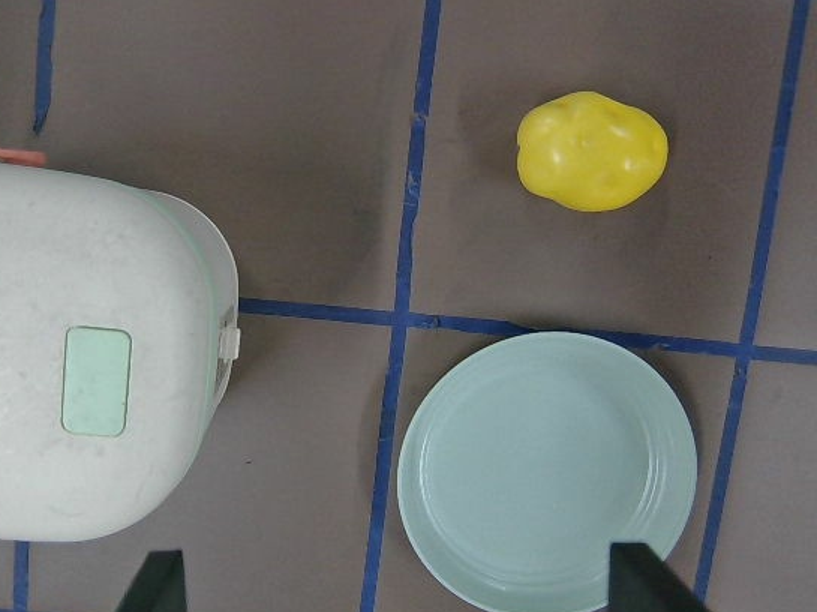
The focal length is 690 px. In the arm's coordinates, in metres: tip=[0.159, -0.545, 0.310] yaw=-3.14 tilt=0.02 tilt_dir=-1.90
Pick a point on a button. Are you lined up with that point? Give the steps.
Button: pixel (95, 353)
Going straight down, the gripper lands at: (357, 359)
Offset right in the image ≈ -0.110 m
Offset up in the image ≈ 0.033 m
Image right, in the arm's axes = (cos(yaw), sin(yaw)) = (cos(-3.14), sin(-3.14)) = (-1.000, -0.002)
Image up, in the arm's axes = (-sin(yaw), cos(yaw)) = (0.002, -1.000)
Move = offset right × image right + offset up × image up = -0.110 × (-1.000, -0.002) + 0.033 × (0.002, -1.000) = (0.110, -0.033) m
Goal = tip + move = (0.159, -0.545) + (0.110, -0.033) = (0.269, -0.578) m
Length of the move = √(0.110² + (-0.033)²) = 0.115 m
Lined up (within 0.02 m)? 0.115 ≥ 0.02, so no
